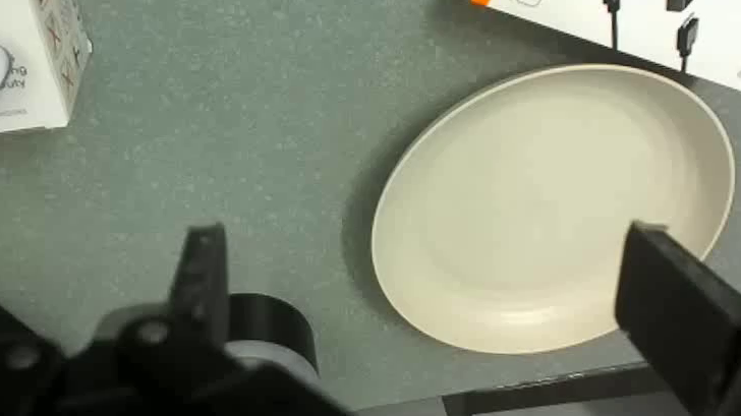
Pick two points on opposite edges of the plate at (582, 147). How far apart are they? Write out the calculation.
Actual size ≈ 24.9 cm
Edge pixels: (408, 320), (689, 90)
Size in pixels = √((689 - 408)² + (320 - 90)²) = 363 px
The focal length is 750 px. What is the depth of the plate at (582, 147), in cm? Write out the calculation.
Depth = focal length · actual size / size in pixels = 750 · 24.9 / 363 = 51.4 cm
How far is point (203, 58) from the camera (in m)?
0.478
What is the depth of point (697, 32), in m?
0.439
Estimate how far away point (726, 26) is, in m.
0.439
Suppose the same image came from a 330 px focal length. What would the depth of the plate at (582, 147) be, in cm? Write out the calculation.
Depth = focal length · actual size / size in pixels = 330 · 24.9 / 363 = 22.6 cm
